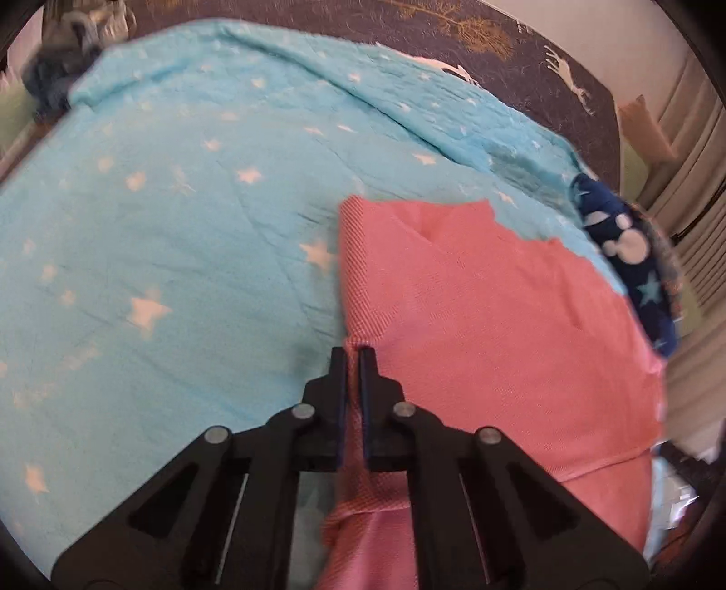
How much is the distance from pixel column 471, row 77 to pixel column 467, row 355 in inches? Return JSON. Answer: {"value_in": 28}
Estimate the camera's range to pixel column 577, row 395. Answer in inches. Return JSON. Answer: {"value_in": 6}
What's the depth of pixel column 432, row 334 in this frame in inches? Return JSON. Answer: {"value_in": 5}
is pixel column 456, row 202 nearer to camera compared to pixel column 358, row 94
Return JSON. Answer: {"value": true}
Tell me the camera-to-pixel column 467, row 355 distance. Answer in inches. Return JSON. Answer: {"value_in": 5}
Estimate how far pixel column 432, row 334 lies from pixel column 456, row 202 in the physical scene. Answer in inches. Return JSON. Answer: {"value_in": 6}
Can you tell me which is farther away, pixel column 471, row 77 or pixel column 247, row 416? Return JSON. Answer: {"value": "pixel column 471, row 77"}
